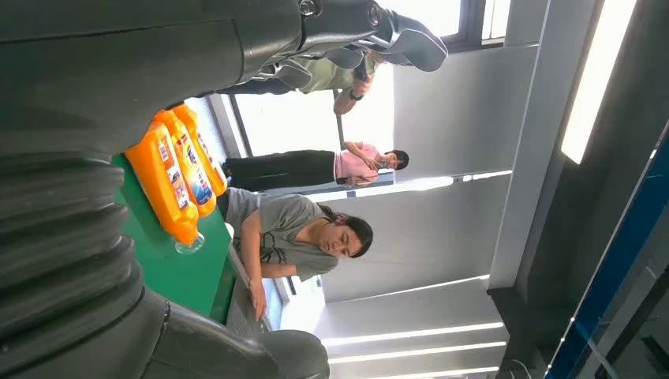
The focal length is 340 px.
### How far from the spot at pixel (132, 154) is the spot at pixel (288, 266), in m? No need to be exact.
I'd say 0.97 metres.

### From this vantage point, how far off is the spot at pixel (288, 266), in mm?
Roughly 1458 millimetres from the viewpoint.

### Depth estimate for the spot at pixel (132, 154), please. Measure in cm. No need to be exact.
Roughly 58 centimetres from the viewpoint.

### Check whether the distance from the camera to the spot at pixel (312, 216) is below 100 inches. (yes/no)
Yes

